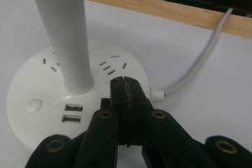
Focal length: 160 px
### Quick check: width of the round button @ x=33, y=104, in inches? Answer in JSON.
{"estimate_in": 0.5}

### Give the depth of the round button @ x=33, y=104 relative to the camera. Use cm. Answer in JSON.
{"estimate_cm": 11.6}

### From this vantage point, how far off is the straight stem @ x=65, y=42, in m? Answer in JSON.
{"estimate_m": 0.084}

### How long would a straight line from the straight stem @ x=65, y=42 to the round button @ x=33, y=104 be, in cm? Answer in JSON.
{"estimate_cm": 6.0}

